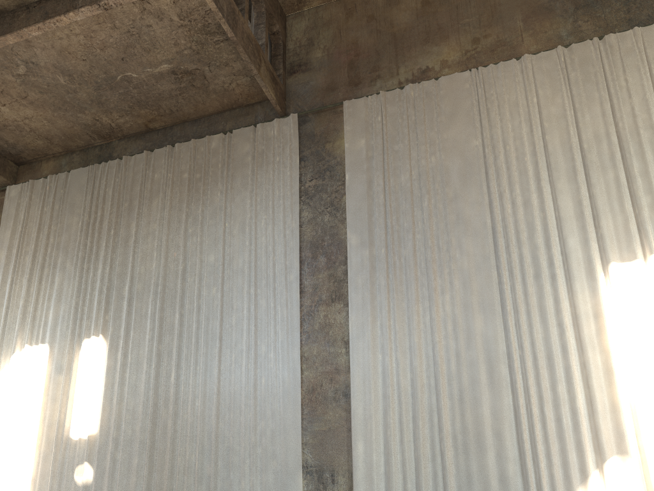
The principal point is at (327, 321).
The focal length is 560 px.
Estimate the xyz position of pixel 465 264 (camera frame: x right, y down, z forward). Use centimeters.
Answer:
(231, -94, 933)

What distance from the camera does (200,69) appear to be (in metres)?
11.2

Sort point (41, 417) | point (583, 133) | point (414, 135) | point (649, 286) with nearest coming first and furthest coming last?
point (649, 286)
point (583, 133)
point (414, 135)
point (41, 417)

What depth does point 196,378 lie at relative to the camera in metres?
10.4

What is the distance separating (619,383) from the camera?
807cm

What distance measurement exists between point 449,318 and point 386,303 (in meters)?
1.08

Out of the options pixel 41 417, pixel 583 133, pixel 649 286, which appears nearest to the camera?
pixel 649 286

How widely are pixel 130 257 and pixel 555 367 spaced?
28.0 ft

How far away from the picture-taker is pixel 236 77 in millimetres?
11425

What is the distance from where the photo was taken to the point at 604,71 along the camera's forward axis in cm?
961

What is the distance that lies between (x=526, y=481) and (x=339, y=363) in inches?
138

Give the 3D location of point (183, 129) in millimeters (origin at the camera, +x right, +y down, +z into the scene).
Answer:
(-3231, -4322, 12647)

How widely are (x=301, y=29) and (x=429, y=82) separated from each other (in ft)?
11.8

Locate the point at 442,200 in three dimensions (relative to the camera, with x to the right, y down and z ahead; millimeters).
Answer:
(2039, -2127, 9875)

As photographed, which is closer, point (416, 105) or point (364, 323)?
point (364, 323)

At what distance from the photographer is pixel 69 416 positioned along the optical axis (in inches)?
437

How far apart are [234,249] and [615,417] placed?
7.22 metres

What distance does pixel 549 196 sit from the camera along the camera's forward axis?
9.30 m

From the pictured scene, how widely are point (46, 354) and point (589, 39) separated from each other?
12.1 m

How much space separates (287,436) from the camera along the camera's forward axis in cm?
946

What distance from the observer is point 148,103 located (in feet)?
39.7

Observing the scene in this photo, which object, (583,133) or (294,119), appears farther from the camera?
(294,119)

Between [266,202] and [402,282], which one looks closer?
[402,282]
